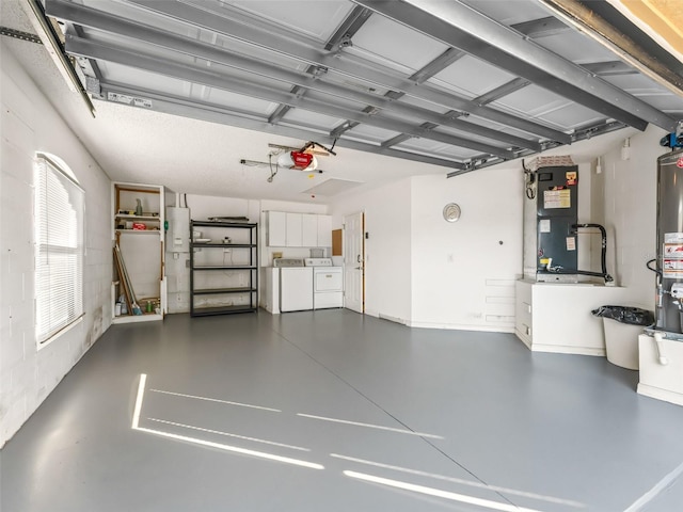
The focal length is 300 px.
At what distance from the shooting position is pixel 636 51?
1368 mm

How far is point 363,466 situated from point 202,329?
3883mm

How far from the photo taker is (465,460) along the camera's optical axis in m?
1.68

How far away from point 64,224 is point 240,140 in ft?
6.01

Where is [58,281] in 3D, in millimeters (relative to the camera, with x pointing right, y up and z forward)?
(-2484, -220, 2666)

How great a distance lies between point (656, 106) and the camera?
2441mm

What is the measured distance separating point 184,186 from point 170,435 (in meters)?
4.67

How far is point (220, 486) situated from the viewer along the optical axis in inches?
58.5

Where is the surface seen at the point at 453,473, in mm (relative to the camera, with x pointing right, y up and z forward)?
(580, -1129, 1581)

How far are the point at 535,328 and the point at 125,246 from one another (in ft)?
21.7

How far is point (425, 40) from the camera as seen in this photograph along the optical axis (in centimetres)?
170

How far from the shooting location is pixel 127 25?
1.55 meters

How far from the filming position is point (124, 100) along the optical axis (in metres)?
2.29

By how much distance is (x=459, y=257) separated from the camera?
4598 millimetres

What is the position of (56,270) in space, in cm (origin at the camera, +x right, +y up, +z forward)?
(-247, -12, 263)

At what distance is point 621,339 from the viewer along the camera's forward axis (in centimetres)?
308

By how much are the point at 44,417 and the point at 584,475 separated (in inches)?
132

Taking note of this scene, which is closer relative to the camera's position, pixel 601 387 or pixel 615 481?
pixel 615 481

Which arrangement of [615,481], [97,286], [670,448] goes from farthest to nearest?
[97,286]
[670,448]
[615,481]

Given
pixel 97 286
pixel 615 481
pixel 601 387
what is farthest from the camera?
pixel 97 286

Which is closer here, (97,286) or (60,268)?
(60,268)

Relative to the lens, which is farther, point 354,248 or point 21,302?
point 354,248

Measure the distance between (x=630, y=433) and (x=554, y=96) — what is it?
94.0 inches
